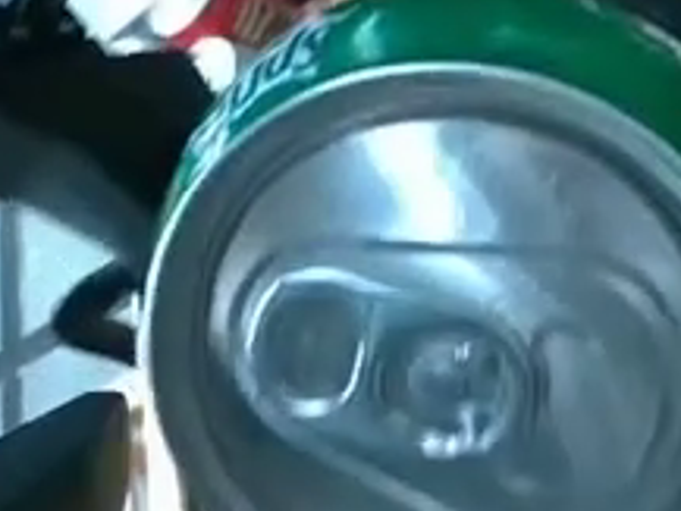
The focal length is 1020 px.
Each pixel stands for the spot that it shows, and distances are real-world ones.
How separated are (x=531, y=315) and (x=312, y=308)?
0.019m

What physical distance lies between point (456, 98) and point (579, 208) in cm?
1.3

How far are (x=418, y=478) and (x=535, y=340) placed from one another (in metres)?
0.016

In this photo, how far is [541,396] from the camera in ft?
0.279

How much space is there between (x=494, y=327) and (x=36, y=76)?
0.339ft

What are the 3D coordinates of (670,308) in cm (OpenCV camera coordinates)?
(2.7, 0.4, 8.3)

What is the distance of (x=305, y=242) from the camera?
8.8 cm

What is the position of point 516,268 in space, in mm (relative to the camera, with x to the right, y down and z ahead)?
(15, 1, 84)

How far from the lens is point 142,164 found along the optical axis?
15.9cm

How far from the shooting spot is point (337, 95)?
0.278 ft

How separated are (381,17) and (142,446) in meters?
0.362

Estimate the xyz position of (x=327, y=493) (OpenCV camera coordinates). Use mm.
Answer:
(-1, 21, 90)

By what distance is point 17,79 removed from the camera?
158 millimetres

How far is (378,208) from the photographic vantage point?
0.086 metres

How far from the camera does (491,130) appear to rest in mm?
83

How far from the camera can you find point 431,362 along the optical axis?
3.41 inches

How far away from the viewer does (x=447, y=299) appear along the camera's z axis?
0.282ft
